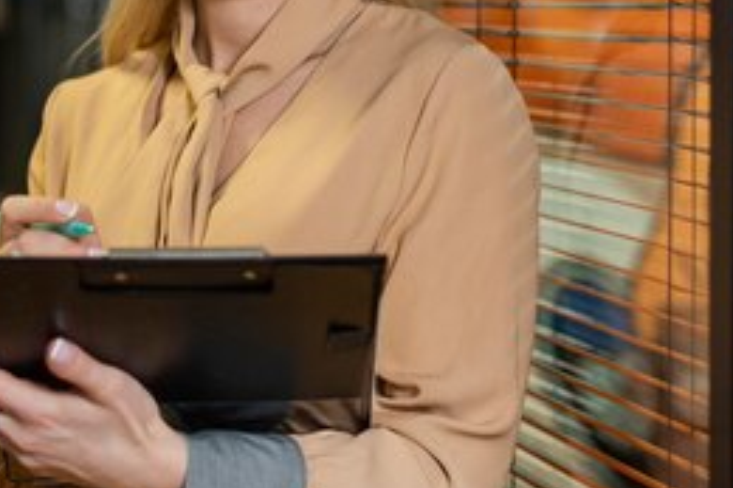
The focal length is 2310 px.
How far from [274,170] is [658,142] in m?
0.28

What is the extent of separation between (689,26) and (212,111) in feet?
1.09

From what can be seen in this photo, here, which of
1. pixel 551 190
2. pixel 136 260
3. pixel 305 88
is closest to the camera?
pixel 136 260

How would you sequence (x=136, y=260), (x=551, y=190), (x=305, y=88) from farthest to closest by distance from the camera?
(x=551, y=190)
(x=305, y=88)
(x=136, y=260)

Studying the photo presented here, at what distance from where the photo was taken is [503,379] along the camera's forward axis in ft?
4.97

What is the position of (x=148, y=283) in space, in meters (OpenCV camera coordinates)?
(-0.13, 0.02, 1.35)

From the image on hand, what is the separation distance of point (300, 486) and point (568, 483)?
464 millimetres

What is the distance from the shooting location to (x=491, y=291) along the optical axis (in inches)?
59.3

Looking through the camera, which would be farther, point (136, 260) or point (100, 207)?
point (100, 207)

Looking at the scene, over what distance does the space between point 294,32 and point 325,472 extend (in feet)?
1.10

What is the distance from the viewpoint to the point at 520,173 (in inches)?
60.0

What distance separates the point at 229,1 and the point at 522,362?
0.34 meters

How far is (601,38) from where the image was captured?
1.75 metres

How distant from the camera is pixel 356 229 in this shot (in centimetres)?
153

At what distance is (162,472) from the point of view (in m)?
1.42

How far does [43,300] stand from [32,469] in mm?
131

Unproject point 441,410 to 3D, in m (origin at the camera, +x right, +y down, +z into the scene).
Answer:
(0.05, 0.11, 1.51)

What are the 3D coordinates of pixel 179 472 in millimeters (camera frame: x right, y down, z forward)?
(-115, 141, 1426)

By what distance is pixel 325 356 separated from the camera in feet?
4.65

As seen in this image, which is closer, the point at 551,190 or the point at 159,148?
the point at 159,148

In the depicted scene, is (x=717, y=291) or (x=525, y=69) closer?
(x=717, y=291)

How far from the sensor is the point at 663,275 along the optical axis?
1635mm

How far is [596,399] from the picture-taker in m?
1.79
